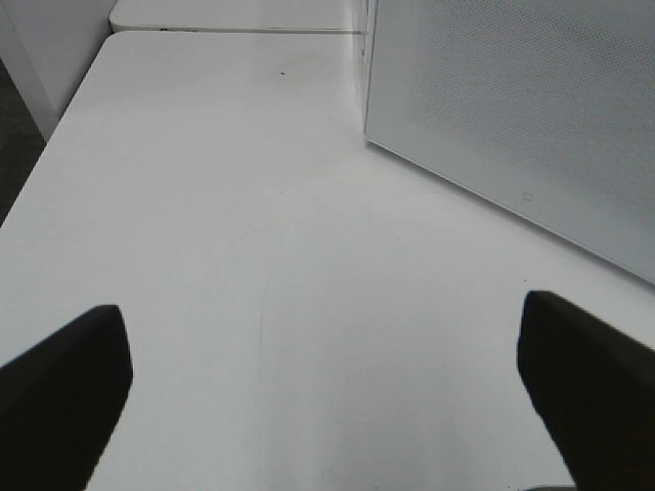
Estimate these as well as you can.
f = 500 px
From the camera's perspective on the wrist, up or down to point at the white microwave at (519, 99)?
Up.
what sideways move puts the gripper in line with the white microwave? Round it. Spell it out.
Right by fifteen centimetres.
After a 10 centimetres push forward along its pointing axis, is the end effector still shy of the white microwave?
Yes.
